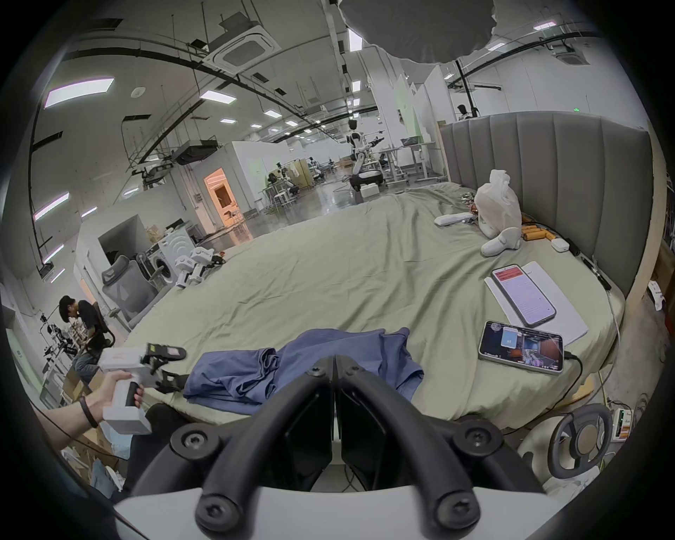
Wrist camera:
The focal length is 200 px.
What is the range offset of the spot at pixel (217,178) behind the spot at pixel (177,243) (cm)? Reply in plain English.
Relative to the spot at pixel (177,243), the spot at pixel (217,178) is further back by 400 cm.
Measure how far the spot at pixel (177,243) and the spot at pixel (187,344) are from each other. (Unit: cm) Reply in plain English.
distance from the spot at pixel (177,243) to the spot at pixel (187,344) is roughly 264 cm
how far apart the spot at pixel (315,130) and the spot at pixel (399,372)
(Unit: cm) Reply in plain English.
distance from the spot at pixel (315,130) to the spot at pixel (399,372) is roughly 802 cm
